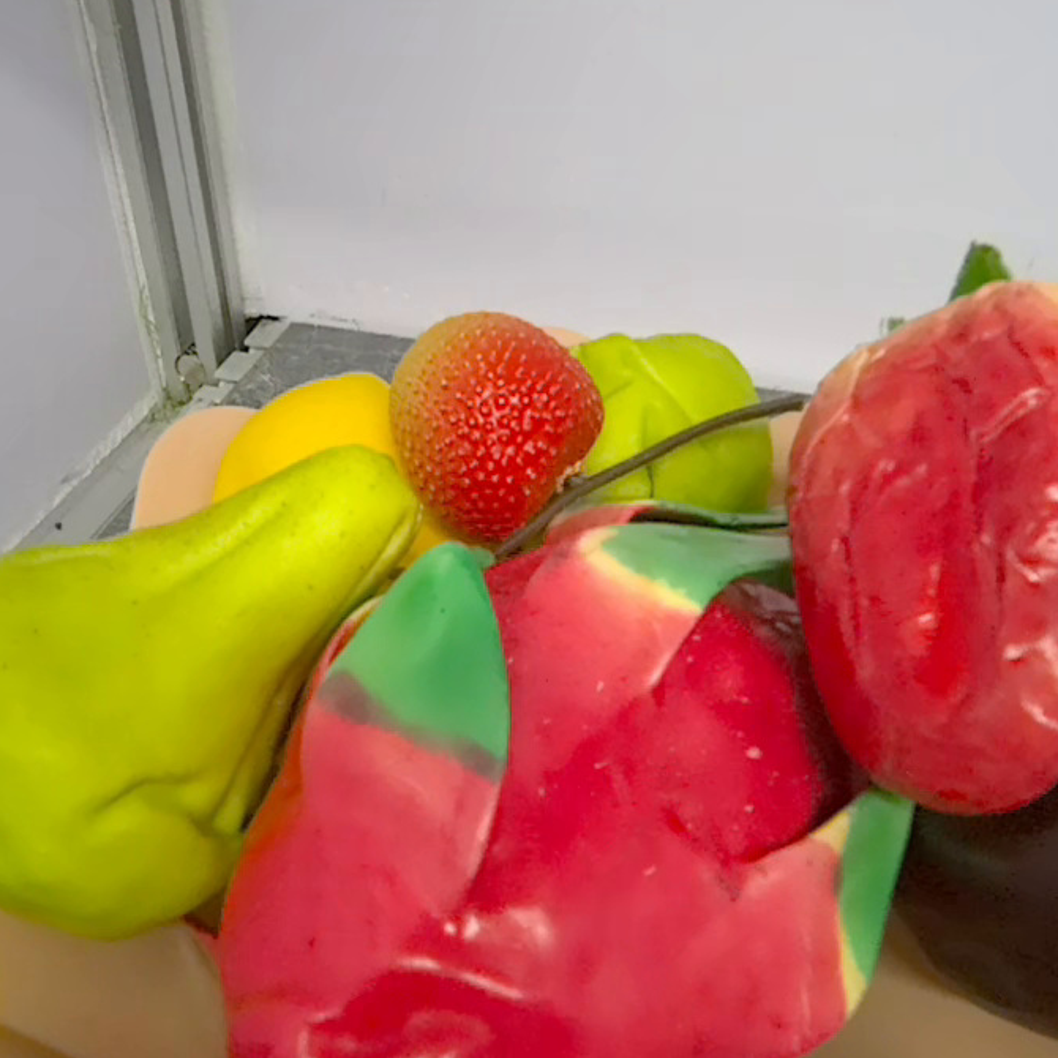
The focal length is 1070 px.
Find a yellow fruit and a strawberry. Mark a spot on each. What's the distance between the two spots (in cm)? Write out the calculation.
Yellow fruit: pixel (329, 412), depth ≈ 22.1 cm
Strawberry: pixel (496, 406), depth ≈ 19.6 cm
Gap in the image plane ≈ 3.4 cm
Depth gap = 22.1 − 19.6 = 2.5 cm
Total distance = √(gap in the image plane² + depth gap²) = √(3.4² + 2.5²) = 4.2 cm
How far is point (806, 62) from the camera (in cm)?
37.1
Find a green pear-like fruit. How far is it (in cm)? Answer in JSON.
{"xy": [97, 676], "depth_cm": 15.6}
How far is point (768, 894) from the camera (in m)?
0.143
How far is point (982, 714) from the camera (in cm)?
13.6
